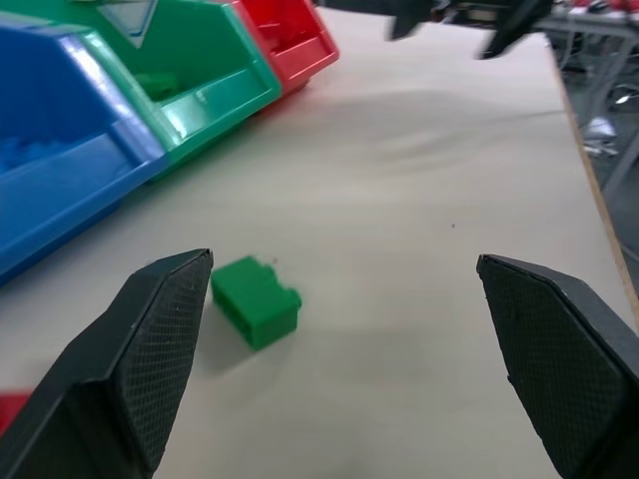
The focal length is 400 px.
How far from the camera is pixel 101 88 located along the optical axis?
170mm

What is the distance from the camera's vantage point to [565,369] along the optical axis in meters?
0.067

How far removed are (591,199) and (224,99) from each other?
0.230 m

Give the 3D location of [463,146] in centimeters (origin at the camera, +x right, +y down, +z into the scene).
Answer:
(10.6, -6.9, 28.4)

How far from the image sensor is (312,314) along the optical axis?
15.2 centimetres

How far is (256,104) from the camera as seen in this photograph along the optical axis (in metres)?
0.252

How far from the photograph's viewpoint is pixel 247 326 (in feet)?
0.438

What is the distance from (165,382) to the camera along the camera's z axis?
0.071 meters

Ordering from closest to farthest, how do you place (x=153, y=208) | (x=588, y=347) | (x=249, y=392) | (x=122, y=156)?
(x=588, y=347) → (x=249, y=392) → (x=122, y=156) → (x=153, y=208)

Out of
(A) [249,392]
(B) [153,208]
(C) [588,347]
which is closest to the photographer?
(C) [588,347]

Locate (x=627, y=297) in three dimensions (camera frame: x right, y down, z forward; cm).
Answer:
(13.6, 2.5, 17.0)

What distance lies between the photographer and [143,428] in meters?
0.063

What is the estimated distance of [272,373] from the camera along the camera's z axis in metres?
0.131

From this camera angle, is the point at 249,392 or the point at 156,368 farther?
the point at 249,392

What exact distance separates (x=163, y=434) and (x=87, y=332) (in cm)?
2.4

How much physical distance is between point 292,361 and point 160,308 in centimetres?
7.5

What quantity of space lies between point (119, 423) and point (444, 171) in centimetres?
23.4

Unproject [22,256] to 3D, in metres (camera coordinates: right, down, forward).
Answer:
(-0.099, 0.005, 0.130)

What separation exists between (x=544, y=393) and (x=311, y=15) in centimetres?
36.1

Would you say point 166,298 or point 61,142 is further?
point 61,142

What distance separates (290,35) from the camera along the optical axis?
362 mm

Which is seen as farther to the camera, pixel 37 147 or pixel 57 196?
pixel 37 147
